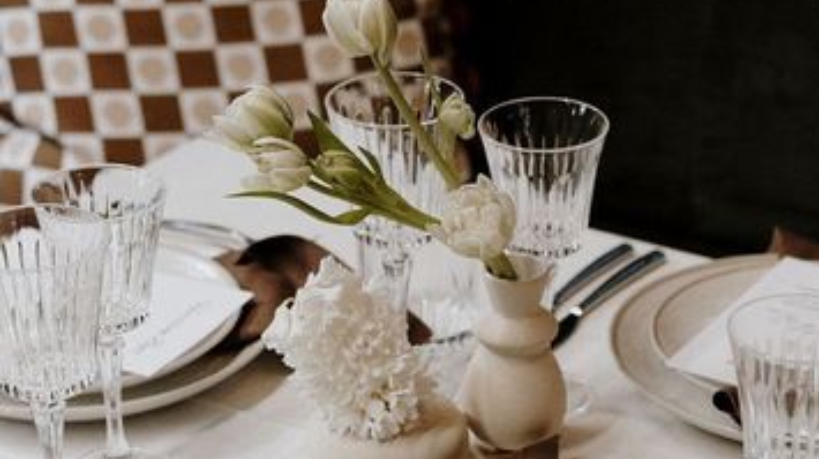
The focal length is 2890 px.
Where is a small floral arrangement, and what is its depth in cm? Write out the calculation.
Location: (363, 174)
Endpoints: (254, 86), (515, 271)
Span in the image = √((515 - 254)² + (271 - 86)²) = 320 px
Real span ≈ 19.7 cm
Distance from the camera = focal length × real span / span in the image = 2890 × 19.7 / 320 = 177.9 cm
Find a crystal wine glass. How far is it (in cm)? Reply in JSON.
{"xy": [794, 444], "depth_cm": 166.5}
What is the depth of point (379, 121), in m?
1.921
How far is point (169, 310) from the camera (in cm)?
201.8
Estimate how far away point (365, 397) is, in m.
1.809
